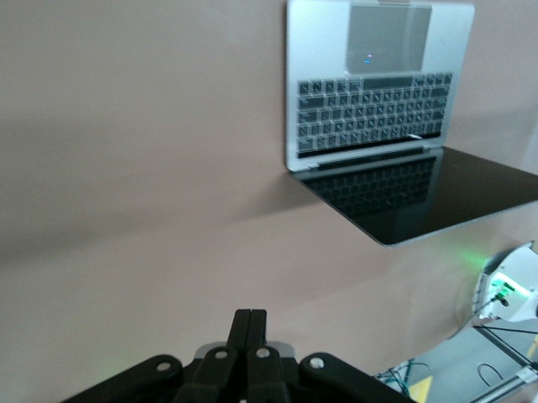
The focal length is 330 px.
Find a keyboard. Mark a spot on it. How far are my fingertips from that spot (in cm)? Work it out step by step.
Where the fingertips would meet: pixel (251, 328), depth: about 16.4 cm
Keyboard: pixel (346, 113), depth: about 45.8 cm
Ahead = object depth - fingertip depth = 45.8 - 16.4 = 29.4 cm
Right of the fingertips: about 11.6 cm
Down from the fingertips: about -19.1 cm
Straight-line distance = sqrt(ahead^2 + right^2 + down^2) = sqrt(29.4^2 + 11.6^2 + (-19.1)^2) = 36.9 cm
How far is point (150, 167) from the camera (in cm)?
38.3
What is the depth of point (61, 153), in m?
0.340
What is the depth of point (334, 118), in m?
0.453
